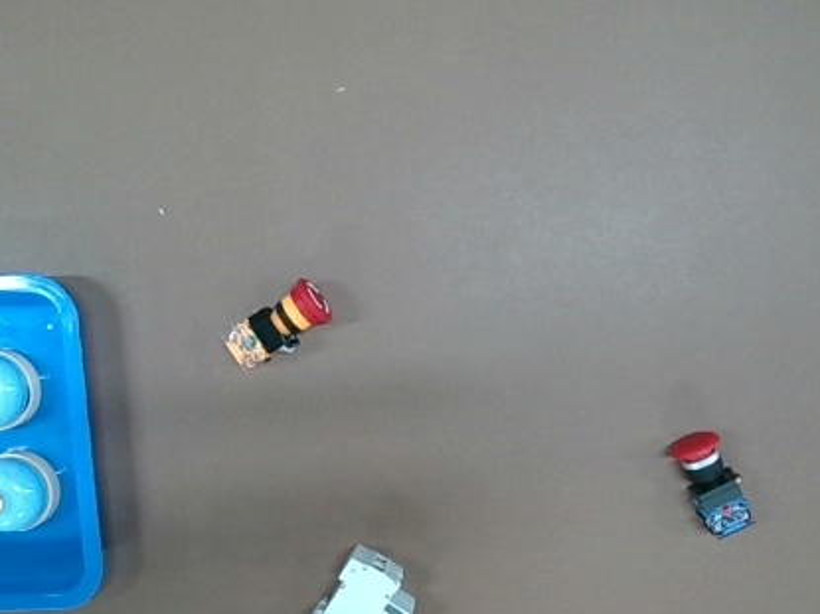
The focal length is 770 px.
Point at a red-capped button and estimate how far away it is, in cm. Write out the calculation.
Pixel: (698, 445)
Edge pixels: (674, 457), (718, 435)
Size in pixels = sqrt((718 - 674)^2 + (457 - 435)^2) = 49 px
Real size: about 3.7 cm
Distance = focal length * real size / size in pixels = 770 * 3.7 / 49 = 58.1 cm
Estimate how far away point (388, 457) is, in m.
0.61
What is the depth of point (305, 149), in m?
0.58
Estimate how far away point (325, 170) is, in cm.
58.3
